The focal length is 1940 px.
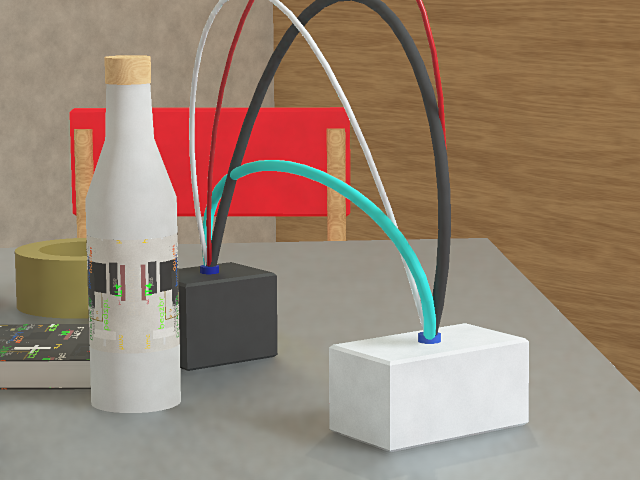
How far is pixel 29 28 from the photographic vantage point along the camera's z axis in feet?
16.293

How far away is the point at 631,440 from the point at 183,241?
4.223 m

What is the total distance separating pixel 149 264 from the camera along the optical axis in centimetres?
125.6

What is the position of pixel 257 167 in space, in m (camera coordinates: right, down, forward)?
(-0.044, -0.051, 1.354)

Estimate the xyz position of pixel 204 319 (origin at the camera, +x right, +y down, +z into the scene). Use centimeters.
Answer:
(-8.3, 5.7, 138.8)

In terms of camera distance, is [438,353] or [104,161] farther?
[104,161]

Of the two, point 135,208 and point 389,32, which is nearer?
point 135,208

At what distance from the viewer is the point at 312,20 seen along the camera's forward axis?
536.6cm

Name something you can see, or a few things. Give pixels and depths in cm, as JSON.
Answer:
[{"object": "bottle", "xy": [132, 254], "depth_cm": 125.2}]

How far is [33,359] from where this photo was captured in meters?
1.334

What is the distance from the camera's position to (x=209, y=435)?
121.2 centimetres

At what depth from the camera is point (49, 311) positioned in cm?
158.1

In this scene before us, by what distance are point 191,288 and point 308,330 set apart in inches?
6.69

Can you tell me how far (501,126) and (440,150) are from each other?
3.727 m

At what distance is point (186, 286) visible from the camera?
137.6 centimetres

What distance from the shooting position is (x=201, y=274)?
1.414 m

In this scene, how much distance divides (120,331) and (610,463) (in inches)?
13.07

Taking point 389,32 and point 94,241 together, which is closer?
point 94,241
